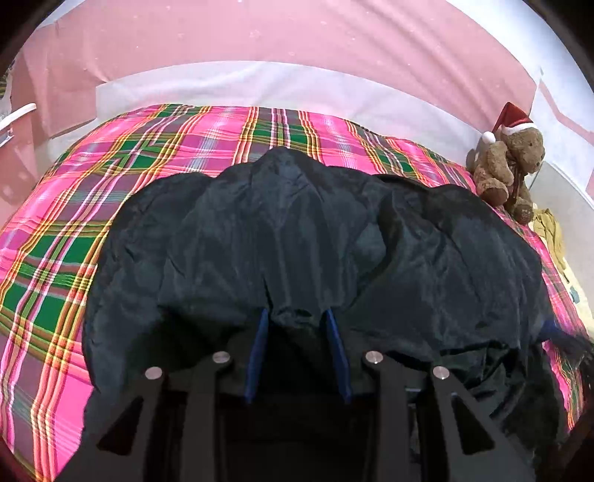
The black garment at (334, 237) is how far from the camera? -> 5.4 inches.
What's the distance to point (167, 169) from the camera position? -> 11.2 inches.
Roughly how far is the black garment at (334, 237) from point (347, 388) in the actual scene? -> 3.6 inches.
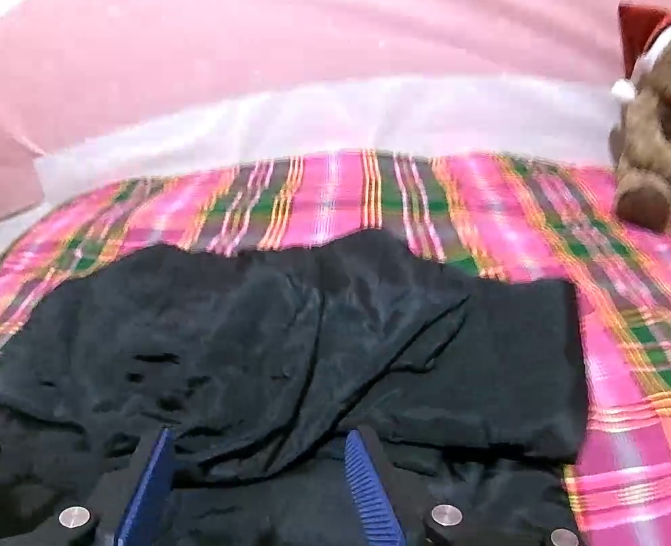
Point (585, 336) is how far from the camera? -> 14.1 inches.
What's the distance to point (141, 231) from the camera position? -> 25.4 inches.
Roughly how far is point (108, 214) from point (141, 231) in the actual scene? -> 5.5 inches.
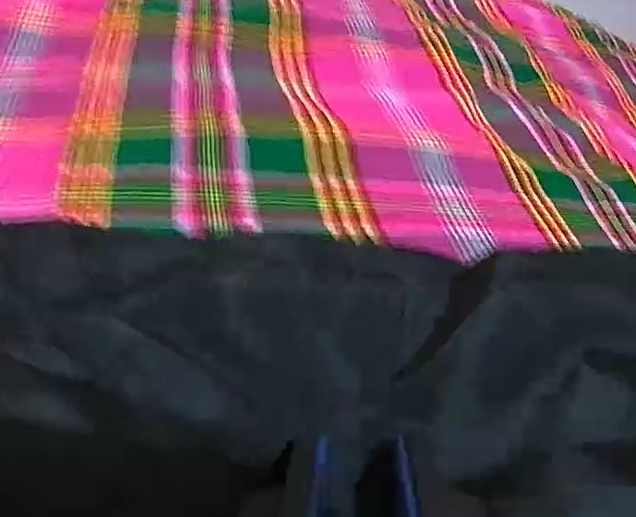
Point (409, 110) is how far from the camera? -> 15.7 inches.
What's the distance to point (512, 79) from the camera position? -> 19.7 inches.
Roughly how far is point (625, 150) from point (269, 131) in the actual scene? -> 13.5 inches.
